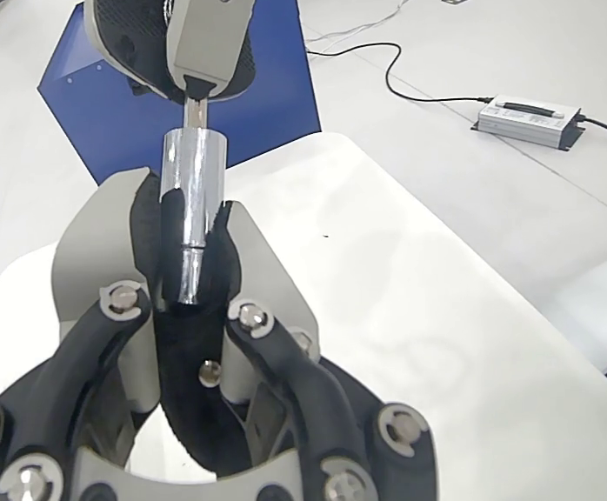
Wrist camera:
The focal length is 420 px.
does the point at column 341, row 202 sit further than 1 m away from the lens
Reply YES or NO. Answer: NO
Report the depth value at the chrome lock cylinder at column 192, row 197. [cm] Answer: Around 11.1 cm.
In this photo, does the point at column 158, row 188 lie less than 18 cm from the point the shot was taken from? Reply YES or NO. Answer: YES
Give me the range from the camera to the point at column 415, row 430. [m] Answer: The camera is 0.082 m from the point at column 415, row 430.
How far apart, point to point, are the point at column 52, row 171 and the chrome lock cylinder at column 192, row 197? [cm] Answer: About 230.0 cm, straight-line.
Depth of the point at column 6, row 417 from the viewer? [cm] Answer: Around 6.5 cm.
